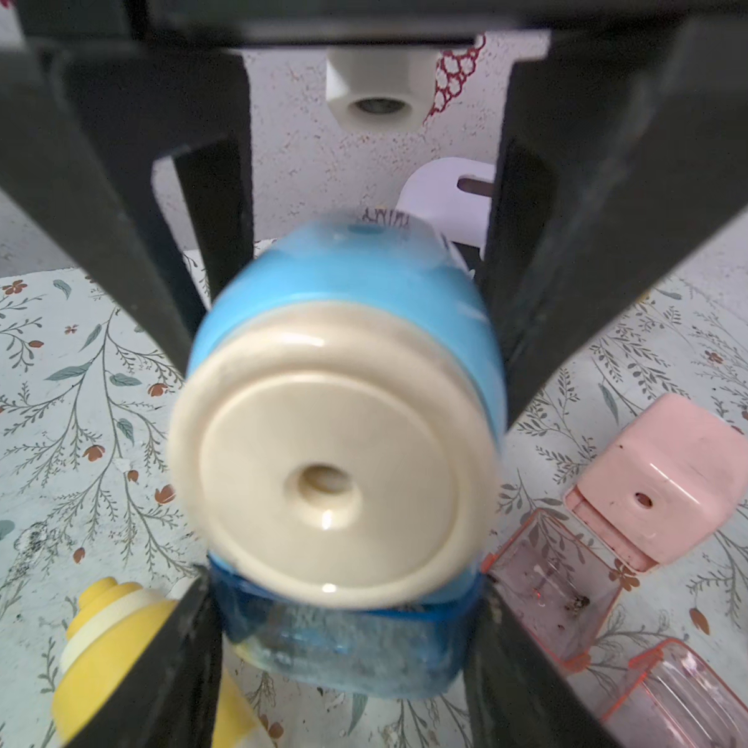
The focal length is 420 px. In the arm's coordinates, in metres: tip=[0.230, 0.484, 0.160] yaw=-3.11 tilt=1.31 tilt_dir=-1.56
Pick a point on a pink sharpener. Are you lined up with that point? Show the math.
Pink sharpener: pixel (661, 489)
Where the gripper would land if lowered vertically: (344, 605)
Offset right in the picture ≈ 0.158 m
Offset up in the picture ≈ 0.078 m
Picture right, in the arm's axes = (cos(yaw), sin(yaw)) = (cos(-3.11), sin(-3.11)) = (-1.000, -0.032)
Picture up, in the arm's axes = (-sin(yaw), cos(yaw)) = (0.032, -1.000)
Move = offset right · picture right + offset up · picture up = 0.158 · (-1.000, -0.032) + 0.078 · (0.032, -1.000) = (-0.156, -0.083) m
New position = tip + move = (0.230, 0.484) + (-0.156, -0.083) = (0.074, 0.401) m
Length of the move = √((-0.156)² + (-0.083)²) = 0.177 m
Lined up (within 0.02 m)? 0.177 ≥ 0.02, so no
